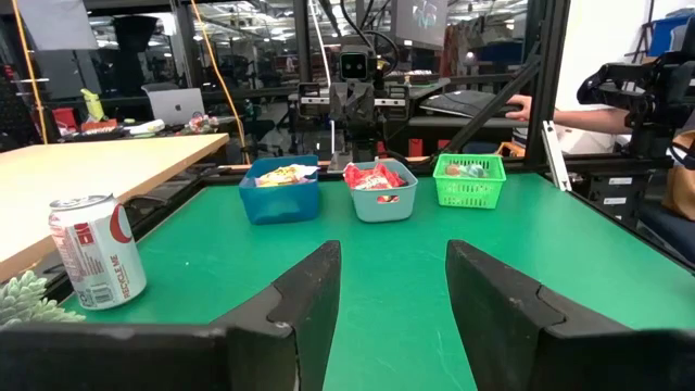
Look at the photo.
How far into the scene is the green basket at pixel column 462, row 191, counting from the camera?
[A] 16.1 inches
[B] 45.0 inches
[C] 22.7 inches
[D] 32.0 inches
C
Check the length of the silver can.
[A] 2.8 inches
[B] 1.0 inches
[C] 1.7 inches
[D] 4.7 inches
D
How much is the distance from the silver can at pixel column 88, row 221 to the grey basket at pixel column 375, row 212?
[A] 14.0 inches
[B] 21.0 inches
A
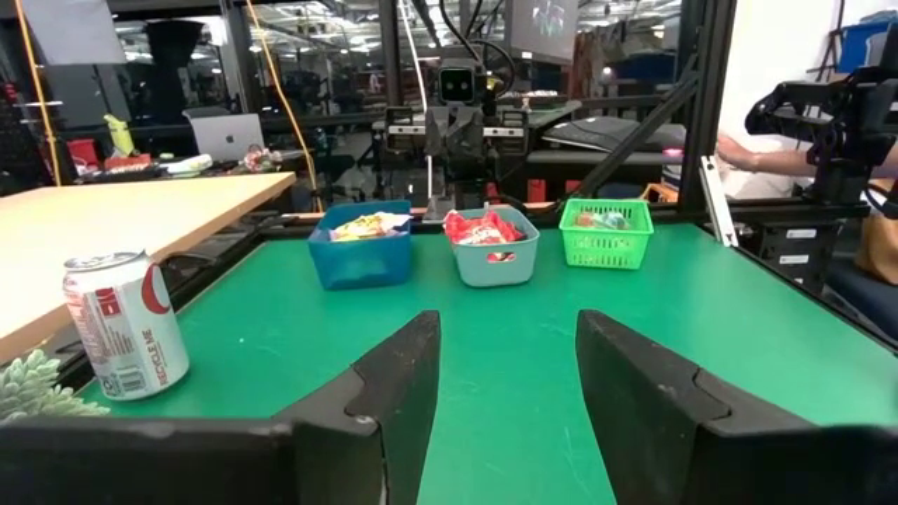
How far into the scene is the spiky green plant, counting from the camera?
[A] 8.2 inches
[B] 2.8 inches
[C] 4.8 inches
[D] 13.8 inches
A
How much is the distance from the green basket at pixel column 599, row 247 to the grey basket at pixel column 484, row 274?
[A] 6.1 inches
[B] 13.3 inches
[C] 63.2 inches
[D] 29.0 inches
A
